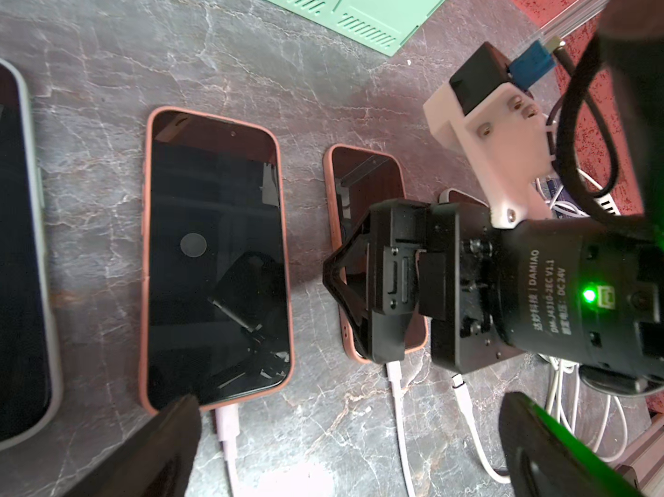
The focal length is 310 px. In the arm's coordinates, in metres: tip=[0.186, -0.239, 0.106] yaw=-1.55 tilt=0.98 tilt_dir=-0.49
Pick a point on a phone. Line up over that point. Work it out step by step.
Phone: pixel (217, 333)
Where the gripper would land: (249, 383)
Offset right in the image ~ -0.019 m
Offset up in the image ~ 0.023 m
Image right, in the arm's axes = (cos(yaw), sin(yaw)) = (cos(-1.55), sin(-1.55)) = (0.021, -1.000)
Image up, in the arm's axes = (-sin(yaw), cos(yaw)) = (1.000, 0.021)
Move = offset right * image right + offset up * image up = -0.019 * (0.021, -1.000) + 0.023 * (1.000, 0.021) = (0.023, 0.019) m
Target = tip + move = (0.186, -0.239) + (0.023, 0.019) = (0.209, -0.220) m
Distance to move = sqrt(0.023**2 + 0.019**2) = 0.030 m
Already lined up (within 0.02 m)? 0.030 >= 0.02, so no
